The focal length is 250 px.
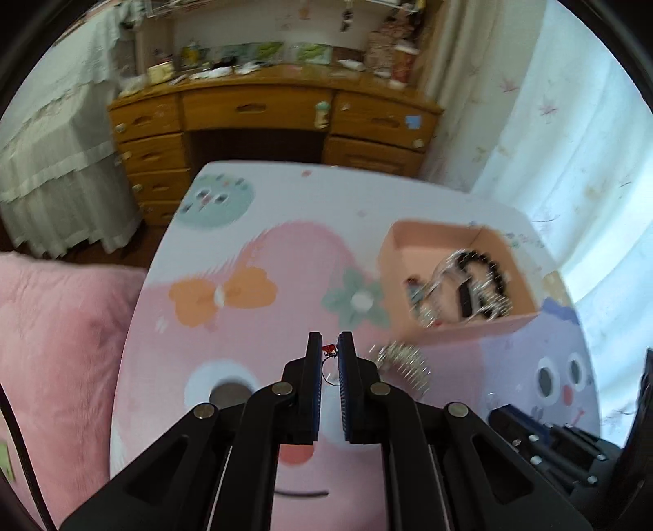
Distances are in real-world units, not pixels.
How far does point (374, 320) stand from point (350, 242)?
0.321ft

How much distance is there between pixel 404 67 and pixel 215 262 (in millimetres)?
918

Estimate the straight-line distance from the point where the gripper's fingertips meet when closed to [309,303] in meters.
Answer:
0.11

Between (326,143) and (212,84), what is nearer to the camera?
(212,84)

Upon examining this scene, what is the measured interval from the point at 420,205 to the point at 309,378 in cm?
34.4

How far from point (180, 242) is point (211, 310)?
10.3 centimetres

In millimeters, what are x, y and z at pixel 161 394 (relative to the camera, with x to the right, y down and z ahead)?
(-139, 100, 164)

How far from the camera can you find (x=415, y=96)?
635 millimetres

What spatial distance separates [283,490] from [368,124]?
841mm

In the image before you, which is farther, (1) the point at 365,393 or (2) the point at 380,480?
(2) the point at 380,480

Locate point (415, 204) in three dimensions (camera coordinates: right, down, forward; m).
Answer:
(0.137, -0.111, 0.353)

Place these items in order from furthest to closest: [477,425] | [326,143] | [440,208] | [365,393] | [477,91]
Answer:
[326,143] → [477,91] → [440,208] → [365,393] → [477,425]

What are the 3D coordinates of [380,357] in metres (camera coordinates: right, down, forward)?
(0.047, 0.068, 0.201)

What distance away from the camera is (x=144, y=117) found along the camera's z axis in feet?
1.85

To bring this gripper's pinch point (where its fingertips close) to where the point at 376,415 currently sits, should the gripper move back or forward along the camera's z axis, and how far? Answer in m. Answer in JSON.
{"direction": "back", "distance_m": 0.066}

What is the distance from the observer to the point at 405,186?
1.243 feet

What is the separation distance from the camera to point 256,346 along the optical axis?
0.20 metres

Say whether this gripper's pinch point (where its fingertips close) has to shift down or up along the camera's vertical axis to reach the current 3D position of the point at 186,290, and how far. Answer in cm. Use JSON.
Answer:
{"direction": "up", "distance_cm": 2.2}

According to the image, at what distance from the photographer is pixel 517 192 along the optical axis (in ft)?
1.41

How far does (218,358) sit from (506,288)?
13.15 inches

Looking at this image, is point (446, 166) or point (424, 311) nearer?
point (424, 311)

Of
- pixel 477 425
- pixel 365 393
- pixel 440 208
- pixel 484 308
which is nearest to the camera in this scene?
pixel 477 425

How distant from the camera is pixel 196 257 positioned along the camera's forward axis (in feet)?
0.81

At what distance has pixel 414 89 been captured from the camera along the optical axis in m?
0.74

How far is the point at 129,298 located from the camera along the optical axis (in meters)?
0.38

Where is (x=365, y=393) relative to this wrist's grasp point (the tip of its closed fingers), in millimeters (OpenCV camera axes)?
(13, 1, -59)

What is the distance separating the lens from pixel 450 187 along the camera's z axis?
0.63 meters
